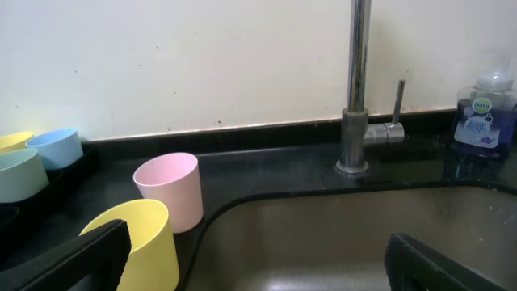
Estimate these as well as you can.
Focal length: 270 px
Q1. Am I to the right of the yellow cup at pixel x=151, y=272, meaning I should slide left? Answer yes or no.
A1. yes

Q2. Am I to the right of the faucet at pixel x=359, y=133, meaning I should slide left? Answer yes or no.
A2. no

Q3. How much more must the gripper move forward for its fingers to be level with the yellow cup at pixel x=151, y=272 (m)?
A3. 0.072 meters

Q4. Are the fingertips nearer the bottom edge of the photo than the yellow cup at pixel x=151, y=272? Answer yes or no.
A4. no

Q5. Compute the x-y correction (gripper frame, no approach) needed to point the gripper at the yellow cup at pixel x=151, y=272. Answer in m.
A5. 0.090 meters to the left; 0.118 meters down

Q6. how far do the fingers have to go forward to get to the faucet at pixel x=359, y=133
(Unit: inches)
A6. 11.0 inches

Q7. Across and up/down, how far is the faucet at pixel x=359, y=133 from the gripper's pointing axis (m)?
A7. 0.142 meters to the right; 0.087 meters down

